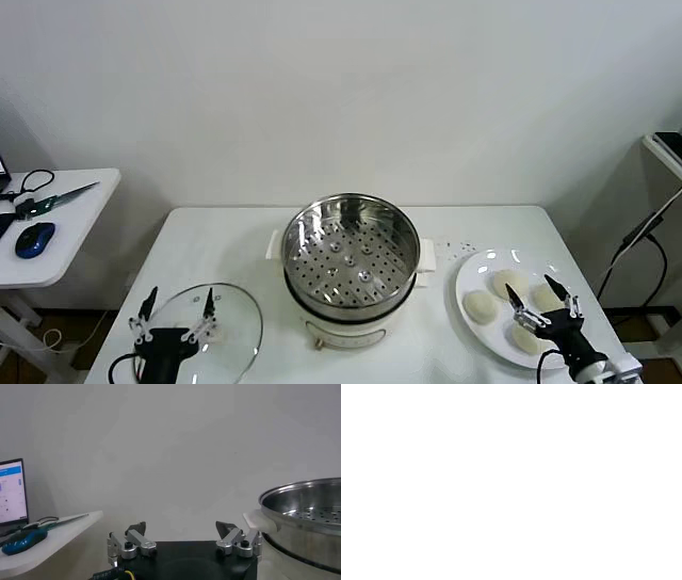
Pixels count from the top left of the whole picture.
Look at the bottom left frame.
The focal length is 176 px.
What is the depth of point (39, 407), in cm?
65.8
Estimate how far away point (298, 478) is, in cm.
61.6
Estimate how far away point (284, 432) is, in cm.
59.7
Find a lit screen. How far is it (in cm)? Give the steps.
Location: (11, 490)
Edges: (13, 463), (13, 520)
Apparent span = 520 - 463 = 57 px
Physical span: about 21.1 cm
Distance = focal length * physical span / apparent span = 176 * 21.1 / 57 = 65.2 cm
